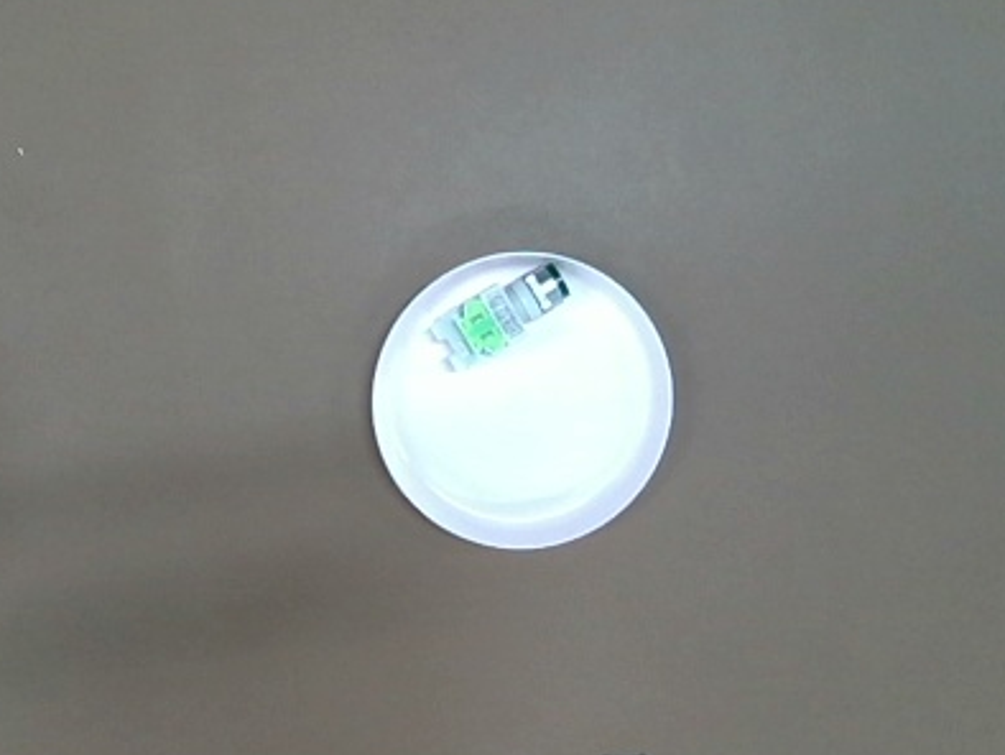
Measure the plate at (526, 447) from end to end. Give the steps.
Actual size ≈ 18.5 cm
Edges: (373, 400), (672, 400)
Apparent size = 672 − 373 = 299 px
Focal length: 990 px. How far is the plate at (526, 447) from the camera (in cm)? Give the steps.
Distance = focal length × actual size ÷ apparent size = 990 × 18.5 ÷ 299 = 61.3 cm
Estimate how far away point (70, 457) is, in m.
0.642
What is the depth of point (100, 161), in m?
0.617
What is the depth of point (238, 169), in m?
0.614
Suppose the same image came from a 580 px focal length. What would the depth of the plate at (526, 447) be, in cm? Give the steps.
Distance = focal length × actual size ÷ apparent size = 580 × 18.5 ÷ 299 = 35.9 cm
